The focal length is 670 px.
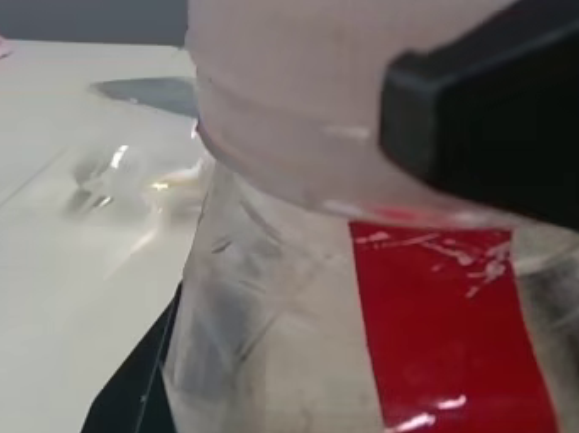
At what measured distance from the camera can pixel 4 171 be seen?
42.0cm

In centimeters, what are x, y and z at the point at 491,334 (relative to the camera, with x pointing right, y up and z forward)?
(1.8, -1.0, 5.8)

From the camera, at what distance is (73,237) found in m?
0.353

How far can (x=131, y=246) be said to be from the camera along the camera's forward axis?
13.52 inches

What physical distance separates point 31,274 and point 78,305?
3.8 centimetres

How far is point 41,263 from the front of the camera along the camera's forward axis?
335 millimetres

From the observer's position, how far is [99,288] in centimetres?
31.6

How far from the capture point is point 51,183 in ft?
1.321

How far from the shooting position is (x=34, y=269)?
330mm

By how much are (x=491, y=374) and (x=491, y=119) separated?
2.1 centimetres

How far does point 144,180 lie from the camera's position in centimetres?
39.9

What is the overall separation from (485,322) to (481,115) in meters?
0.018

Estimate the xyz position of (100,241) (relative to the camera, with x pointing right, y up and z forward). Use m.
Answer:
(-0.097, -0.013, 0.349)
